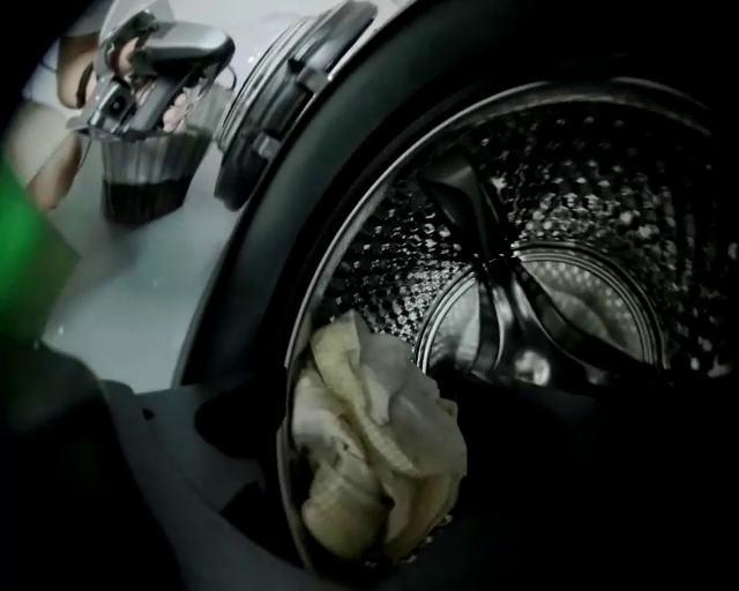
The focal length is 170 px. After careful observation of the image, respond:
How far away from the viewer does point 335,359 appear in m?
0.167

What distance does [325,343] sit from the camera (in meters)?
0.179

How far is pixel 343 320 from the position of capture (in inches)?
8.11

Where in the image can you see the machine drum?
(554, 184)
